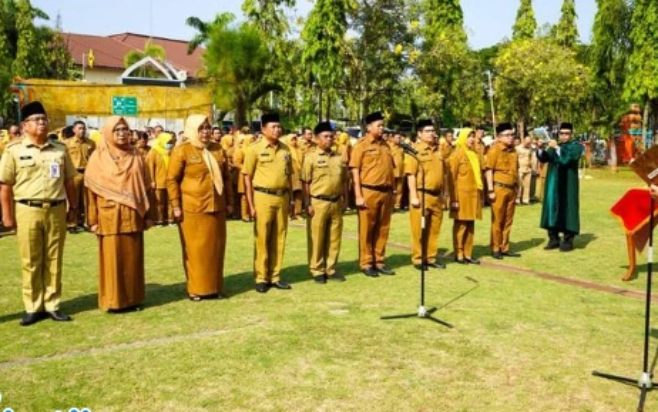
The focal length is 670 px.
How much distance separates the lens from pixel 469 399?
447cm

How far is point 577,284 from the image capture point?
325 inches

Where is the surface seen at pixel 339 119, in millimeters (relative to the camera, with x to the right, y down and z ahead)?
(694, -5636, 43747)

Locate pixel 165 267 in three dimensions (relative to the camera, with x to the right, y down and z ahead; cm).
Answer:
(-223, 84, 920)

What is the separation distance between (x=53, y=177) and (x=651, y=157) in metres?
5.02

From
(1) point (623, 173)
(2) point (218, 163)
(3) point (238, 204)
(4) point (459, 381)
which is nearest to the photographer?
(4) point (459, 381)

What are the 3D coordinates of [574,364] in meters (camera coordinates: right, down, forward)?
(1.90, 1.22, 5.19)

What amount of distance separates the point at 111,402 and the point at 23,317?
2.49m

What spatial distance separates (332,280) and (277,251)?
3.03ft

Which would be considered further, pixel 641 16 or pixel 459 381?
pixel 641 16

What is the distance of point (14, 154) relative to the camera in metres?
6.24

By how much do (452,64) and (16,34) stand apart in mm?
29406

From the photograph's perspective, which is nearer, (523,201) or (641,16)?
(523,201)

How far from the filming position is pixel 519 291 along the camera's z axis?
7.75 metres

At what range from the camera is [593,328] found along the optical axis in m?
6.20

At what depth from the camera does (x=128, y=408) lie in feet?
14.1

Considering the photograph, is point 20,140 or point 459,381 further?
point 20,140

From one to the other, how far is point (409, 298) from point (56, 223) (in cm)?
370

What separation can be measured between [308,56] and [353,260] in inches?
787

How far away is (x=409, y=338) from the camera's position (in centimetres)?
583

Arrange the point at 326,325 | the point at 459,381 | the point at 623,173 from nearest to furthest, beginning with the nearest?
the point at 459,381 → the point at 326,325 → the point at 623,173

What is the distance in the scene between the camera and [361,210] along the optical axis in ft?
28.8

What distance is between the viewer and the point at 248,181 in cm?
786
